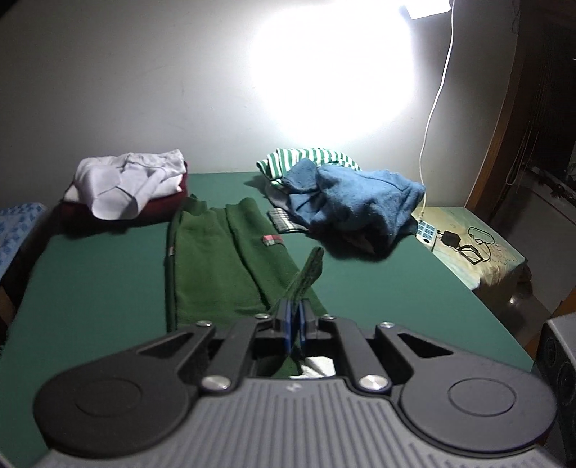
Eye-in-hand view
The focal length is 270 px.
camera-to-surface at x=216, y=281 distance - 35.2 centimetres.
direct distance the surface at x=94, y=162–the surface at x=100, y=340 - 37.6 centimetres.
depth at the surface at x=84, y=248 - 35.8 centimetres.
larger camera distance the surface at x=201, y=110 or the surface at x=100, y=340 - The surface at x=201, y=110.
